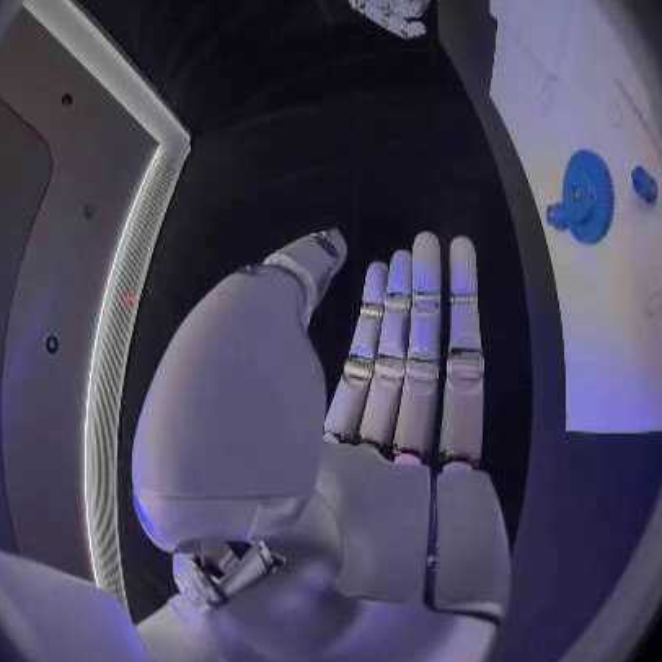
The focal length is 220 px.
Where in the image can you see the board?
(610, 315)

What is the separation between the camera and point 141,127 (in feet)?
2.844

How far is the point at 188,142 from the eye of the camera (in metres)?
1.173

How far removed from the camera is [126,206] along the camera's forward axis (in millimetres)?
935

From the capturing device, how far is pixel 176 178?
3.788 feet

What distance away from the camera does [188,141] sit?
117.3 cm

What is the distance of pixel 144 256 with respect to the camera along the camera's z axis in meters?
1.047

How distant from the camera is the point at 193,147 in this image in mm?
1228

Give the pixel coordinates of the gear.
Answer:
(584, 191)

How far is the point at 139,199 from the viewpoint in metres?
0.984
